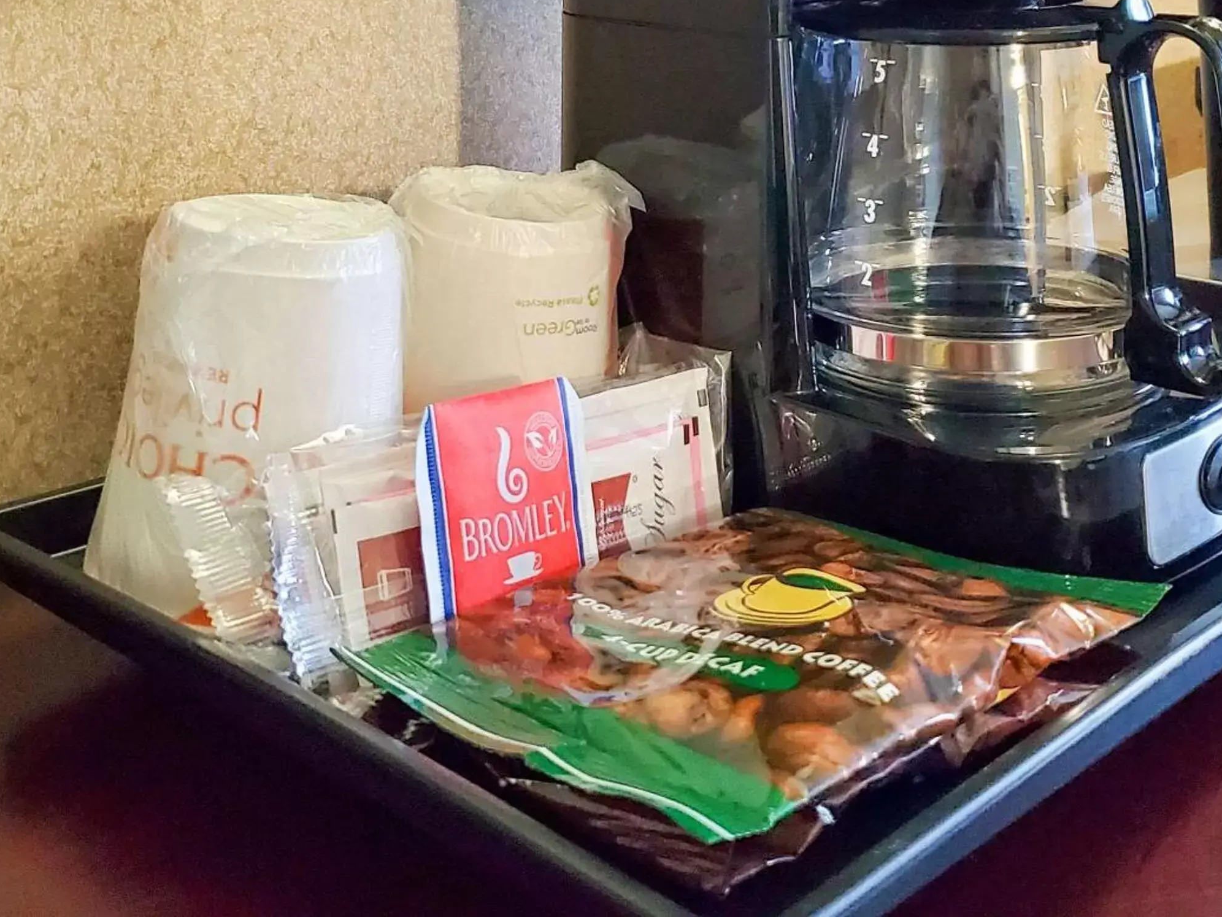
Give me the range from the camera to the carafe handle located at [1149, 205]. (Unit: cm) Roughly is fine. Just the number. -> 71
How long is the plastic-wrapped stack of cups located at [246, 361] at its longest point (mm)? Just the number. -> 124
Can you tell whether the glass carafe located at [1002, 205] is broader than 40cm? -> nope
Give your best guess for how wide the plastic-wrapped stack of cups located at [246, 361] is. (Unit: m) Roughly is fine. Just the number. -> 0.08
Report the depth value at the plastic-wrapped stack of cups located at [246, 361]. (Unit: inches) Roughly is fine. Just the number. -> 27
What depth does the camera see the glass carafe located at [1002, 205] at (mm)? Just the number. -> 786
